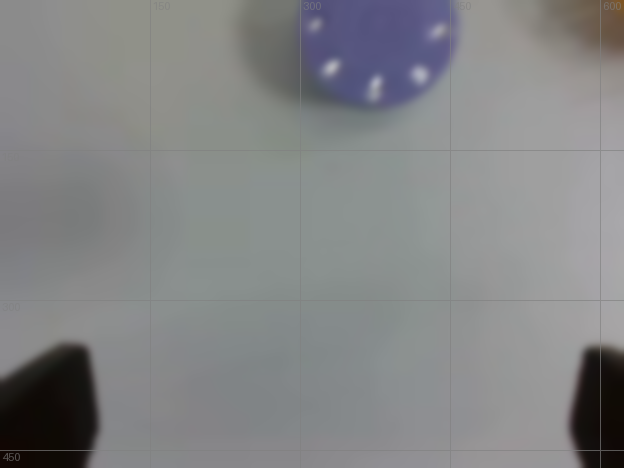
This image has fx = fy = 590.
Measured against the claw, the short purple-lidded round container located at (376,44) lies right.
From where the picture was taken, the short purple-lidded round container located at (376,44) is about 0.299 m away.
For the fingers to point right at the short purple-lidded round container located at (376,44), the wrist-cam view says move up.
